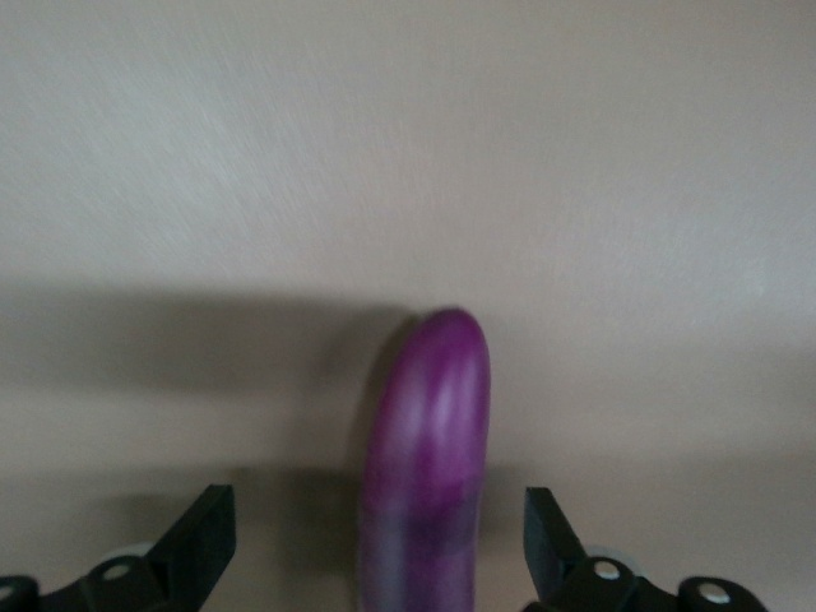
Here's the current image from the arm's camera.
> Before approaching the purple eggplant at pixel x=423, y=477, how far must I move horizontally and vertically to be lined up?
1.4 cm right, 1.3 cm up.
